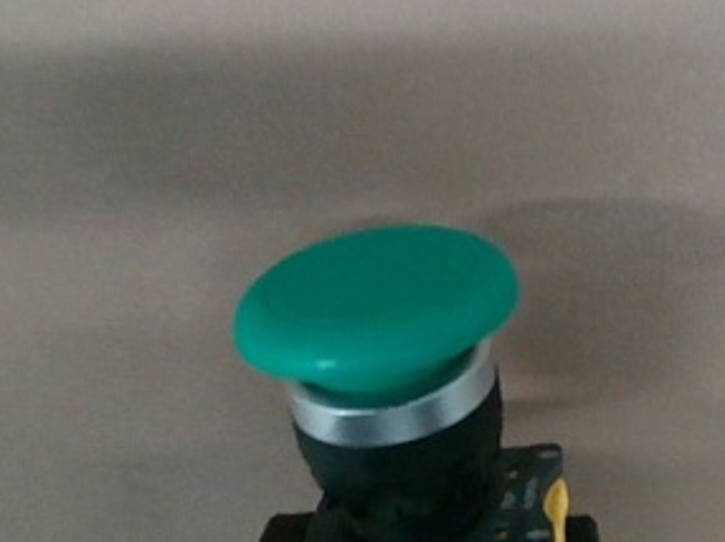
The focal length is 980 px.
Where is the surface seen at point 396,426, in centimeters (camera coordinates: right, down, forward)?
(0.5, 2.0, 12.6)

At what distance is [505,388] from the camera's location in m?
0.177

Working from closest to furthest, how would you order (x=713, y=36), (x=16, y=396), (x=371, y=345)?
1. (x=371, y=345)
2. (x=713, y=36)
3. (x=16, y=396)

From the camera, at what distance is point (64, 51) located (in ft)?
0.556

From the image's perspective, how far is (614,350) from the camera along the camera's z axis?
0.170m

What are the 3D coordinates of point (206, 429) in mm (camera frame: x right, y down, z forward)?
(-29, 29, 191)

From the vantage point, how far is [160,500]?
0.199 meters

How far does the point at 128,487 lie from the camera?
19.9 cm

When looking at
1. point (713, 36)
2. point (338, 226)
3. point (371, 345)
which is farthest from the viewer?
point (338, 226)

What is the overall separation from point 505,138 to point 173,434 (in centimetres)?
8.5

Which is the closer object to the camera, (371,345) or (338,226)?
(371,345)

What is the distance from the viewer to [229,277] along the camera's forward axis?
179 mm

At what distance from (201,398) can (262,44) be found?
0.068 metres

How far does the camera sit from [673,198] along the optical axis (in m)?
0.158

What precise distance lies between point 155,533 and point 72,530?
0.017 meters

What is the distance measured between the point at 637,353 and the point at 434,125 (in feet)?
0.176

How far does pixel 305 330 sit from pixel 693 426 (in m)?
0.085

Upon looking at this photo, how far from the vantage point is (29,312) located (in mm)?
189

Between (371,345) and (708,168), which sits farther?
(708,168)

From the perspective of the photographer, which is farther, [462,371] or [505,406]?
[505,406]

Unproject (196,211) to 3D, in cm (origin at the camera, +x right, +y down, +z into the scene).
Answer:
(-2.8, -1.1, 17.6)

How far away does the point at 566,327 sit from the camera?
171 millimetres

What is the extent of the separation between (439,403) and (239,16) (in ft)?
0.245
